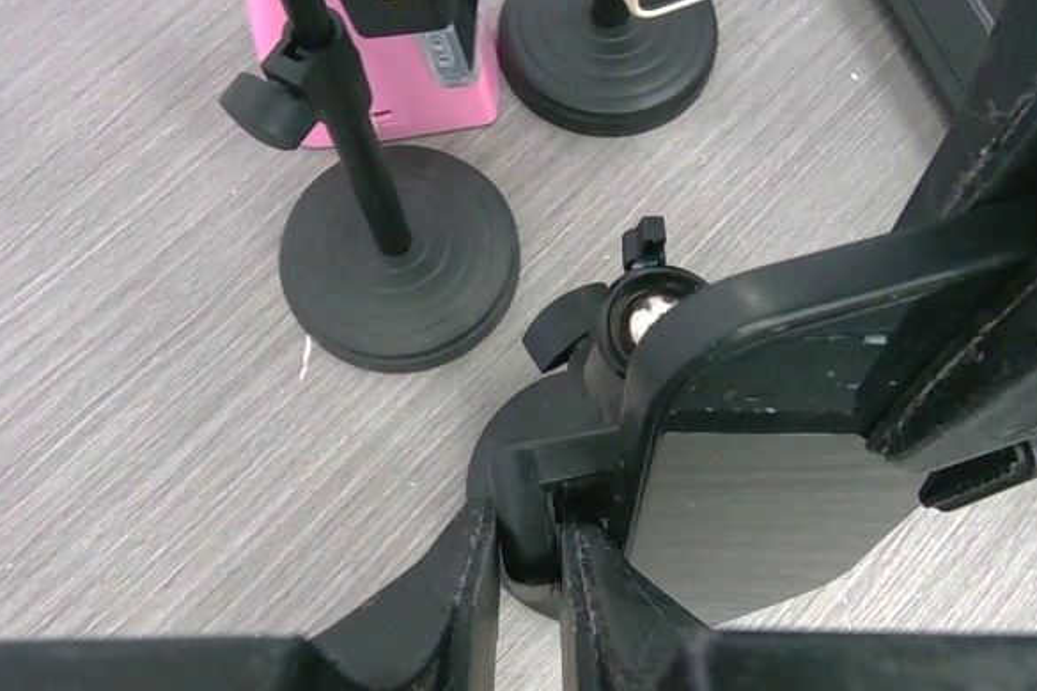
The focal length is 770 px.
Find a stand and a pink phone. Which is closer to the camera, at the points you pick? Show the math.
Stand: at (603, 68), depth ~ 37.6 cm
Pink phone: at (452, 75), depth ~ 20.8 cm
Depths: 20.8 < 37.6
Closer: pink phone
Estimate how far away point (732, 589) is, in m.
0.169
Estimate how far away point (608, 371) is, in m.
0.148
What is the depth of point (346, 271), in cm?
34.7
